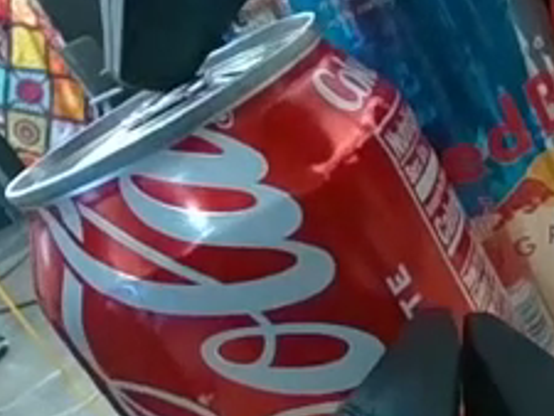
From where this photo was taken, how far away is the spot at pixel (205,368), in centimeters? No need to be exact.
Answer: Roughly 11 centimeters
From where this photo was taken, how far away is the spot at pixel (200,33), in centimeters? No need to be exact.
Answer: Roughly 13 centimeters
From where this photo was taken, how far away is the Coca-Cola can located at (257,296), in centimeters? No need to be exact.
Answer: Roughly 11 centimeters
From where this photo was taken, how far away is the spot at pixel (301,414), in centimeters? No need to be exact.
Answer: Roughly 11 centimeters
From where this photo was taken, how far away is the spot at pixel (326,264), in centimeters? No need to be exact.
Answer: Roughly 10 centimeters
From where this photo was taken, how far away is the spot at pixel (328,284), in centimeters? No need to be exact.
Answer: Roughly 11 centimeters
